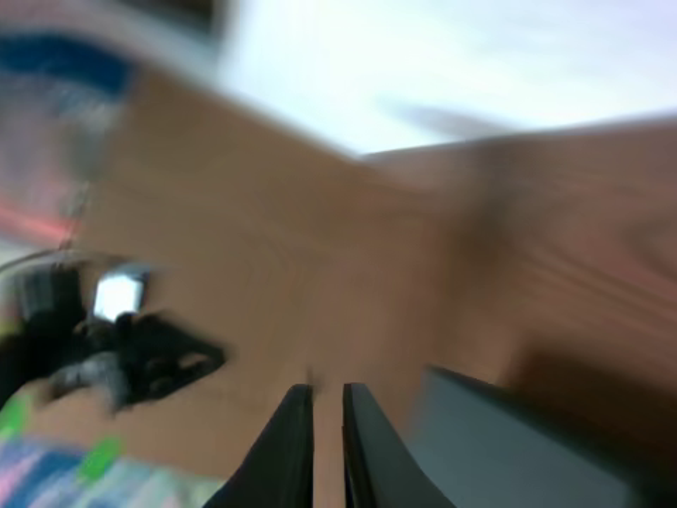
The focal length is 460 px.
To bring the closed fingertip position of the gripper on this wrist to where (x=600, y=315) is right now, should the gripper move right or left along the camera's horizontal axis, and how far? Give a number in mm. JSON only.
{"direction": "right", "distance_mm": 217}

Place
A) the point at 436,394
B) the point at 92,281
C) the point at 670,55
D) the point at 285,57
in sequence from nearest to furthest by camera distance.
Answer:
the point at 670,55 < the point at 436,394 < the point at 92,281 < the point at 285,57

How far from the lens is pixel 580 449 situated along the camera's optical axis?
10.38 inches

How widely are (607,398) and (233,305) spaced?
800mm

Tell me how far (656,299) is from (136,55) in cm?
94.4

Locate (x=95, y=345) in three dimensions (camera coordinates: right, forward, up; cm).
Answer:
(-22.9, 42.2, -8.5)

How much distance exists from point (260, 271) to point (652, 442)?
81.5 cm

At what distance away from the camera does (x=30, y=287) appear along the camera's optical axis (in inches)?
16.92

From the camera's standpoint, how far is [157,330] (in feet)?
1.412

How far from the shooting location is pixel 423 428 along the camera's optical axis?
39.5cm

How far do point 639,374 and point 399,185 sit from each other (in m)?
0.588

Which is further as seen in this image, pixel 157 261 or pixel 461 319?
pixel 157 261

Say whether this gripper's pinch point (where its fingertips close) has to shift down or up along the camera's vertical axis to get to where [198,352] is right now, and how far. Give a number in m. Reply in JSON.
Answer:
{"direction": "down", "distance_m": 0.057}

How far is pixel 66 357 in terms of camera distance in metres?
0.431

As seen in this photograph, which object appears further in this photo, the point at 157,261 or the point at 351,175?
the point at 351,175

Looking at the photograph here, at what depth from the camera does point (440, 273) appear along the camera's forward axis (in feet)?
2.046

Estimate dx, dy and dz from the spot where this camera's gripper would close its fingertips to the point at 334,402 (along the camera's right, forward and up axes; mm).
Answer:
(-4, 681, -218)

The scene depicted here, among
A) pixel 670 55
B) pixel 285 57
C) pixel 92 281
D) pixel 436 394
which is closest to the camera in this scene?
pixel 670 55

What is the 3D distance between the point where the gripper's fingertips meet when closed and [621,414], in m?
0.326

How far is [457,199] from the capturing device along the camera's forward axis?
65.7 centimetres

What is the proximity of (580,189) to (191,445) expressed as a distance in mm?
978

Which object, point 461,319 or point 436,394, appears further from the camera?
point 461,319

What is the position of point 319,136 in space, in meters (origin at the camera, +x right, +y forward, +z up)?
(-0.043, 1.011, 0.260)

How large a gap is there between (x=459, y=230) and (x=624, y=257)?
0.839ft

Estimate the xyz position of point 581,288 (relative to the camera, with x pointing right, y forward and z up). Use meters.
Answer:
(0.213, 0.406, -0.030)

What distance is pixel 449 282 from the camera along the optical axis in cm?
59.7

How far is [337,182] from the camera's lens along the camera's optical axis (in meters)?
1.035
